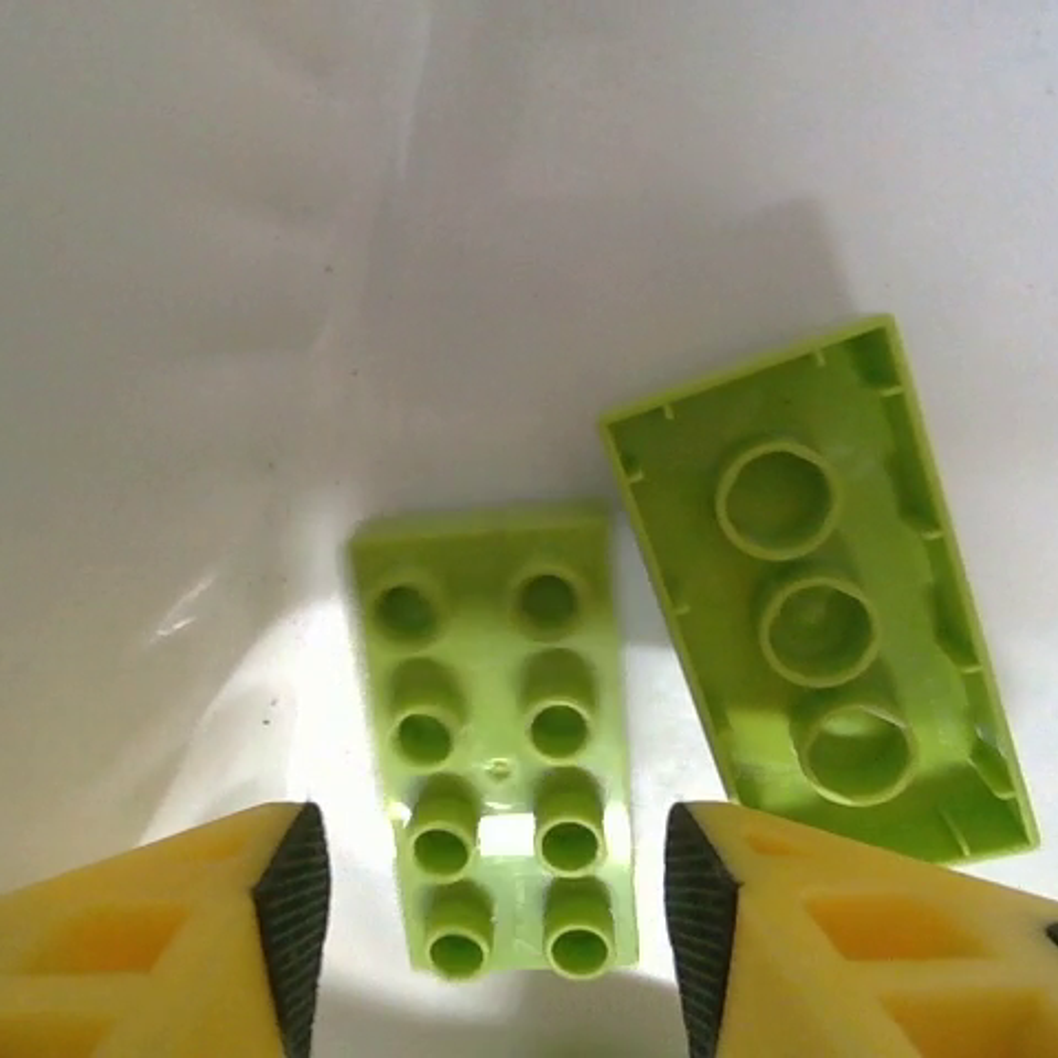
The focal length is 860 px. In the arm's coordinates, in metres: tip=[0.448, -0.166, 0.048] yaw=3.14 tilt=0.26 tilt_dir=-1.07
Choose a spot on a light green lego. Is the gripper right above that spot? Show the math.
Light green lego: pixel (494, 739)
Going straight down, the gripper lands at: (510, 771)
Gap right in the image ~ -0.002 m
Gap up in the image ~ 0.004 m
Image right, in the arm's axes = (cos(yaw), sin(yaw)) = (cos(3.14), sin(3.14)) = (-1.000, 0.002)
Image up, in the arm's axes = (-sin(yaw), cos(yaw)) = (-0.002, -1.000)
Move = gap right * image right + gap up * image up = -0.002 * (-1.000, 0.002) + 0.004 * (-0.002, -1.000) = (0.002, -0.004) m
Goal = tip + move = (0.448, -0.166) + (0.002, -0.004) = (0.450, -0.170) m
Distance to move = sqrt(0.002**2 + (-0.004)**2) = 0.004 m
Lined up (within 0.02 m)? 0.004 < 0.02, so yes
